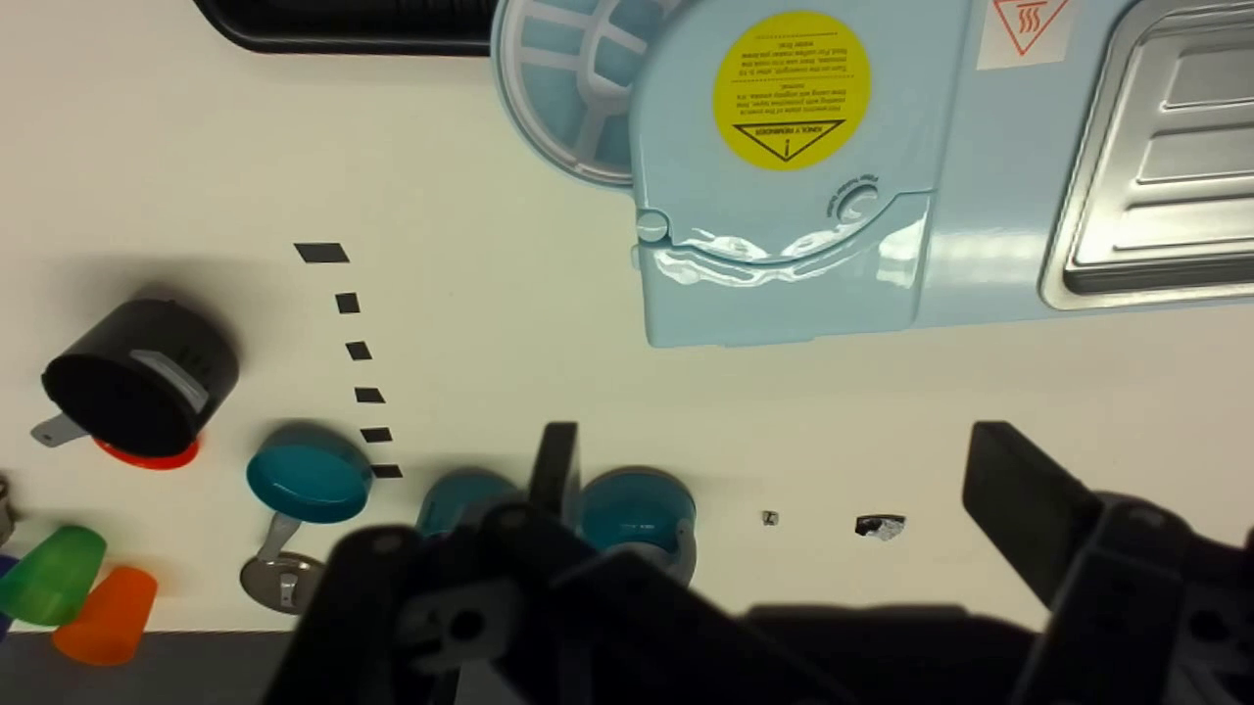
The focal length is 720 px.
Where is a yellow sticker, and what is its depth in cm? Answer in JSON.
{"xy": [793, 91], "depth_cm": 30.2}
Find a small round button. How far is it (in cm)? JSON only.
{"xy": [860, 203], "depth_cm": 32.8}
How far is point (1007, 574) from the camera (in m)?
0.841
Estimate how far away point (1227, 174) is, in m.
0.334
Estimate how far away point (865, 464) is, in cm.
73.1
